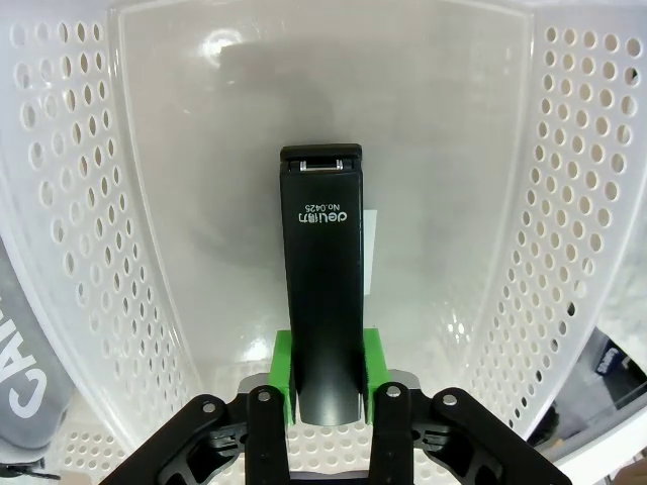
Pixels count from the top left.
### I'm curious how wide the stapler is. Give it in cm.
2.8 cm

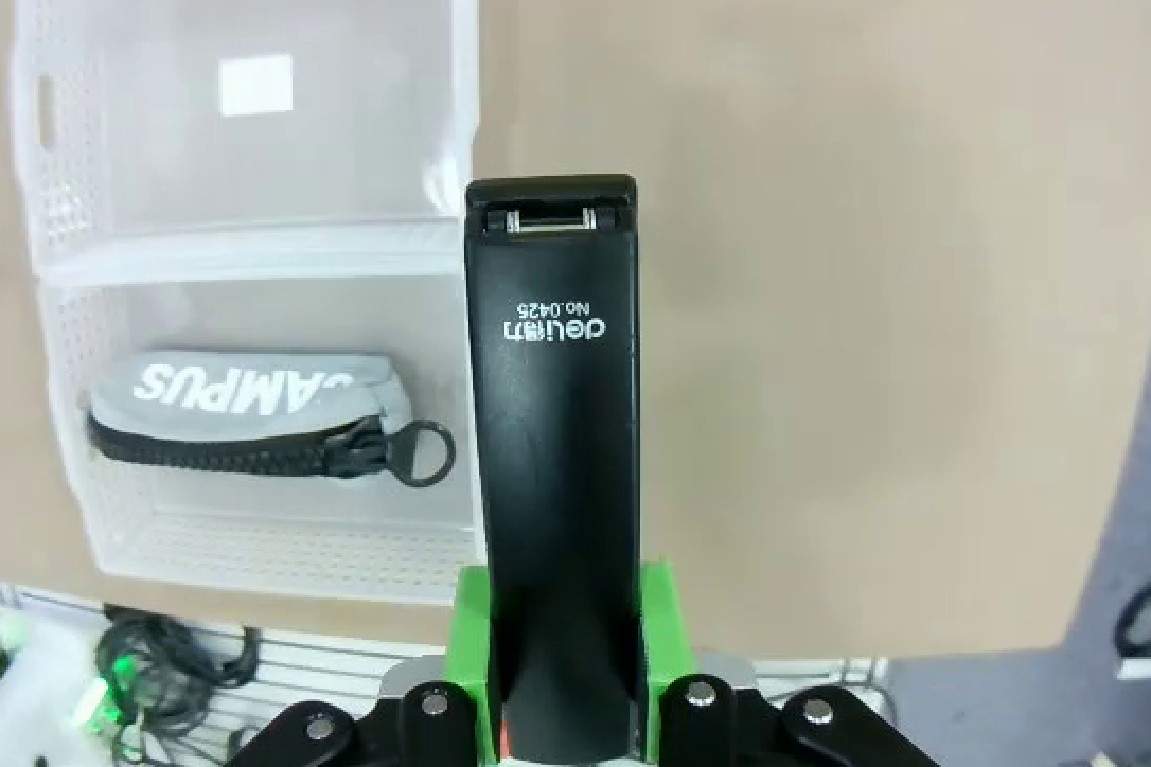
### I'm curious how wide the black stapler is. Give it in cm.
2.8 cm

